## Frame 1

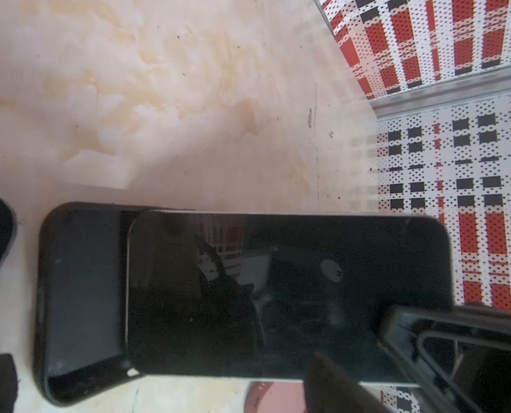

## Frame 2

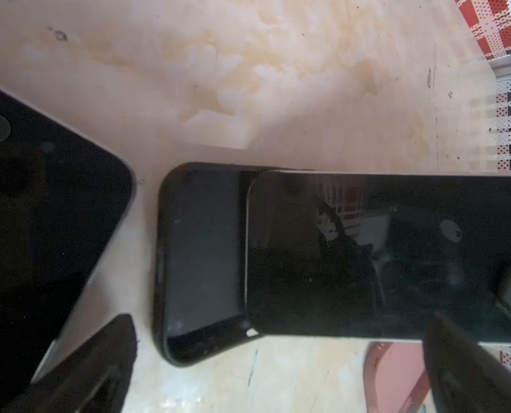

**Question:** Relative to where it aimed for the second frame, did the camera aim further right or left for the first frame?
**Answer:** Right.

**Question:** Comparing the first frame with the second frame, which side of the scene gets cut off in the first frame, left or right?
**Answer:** Left.

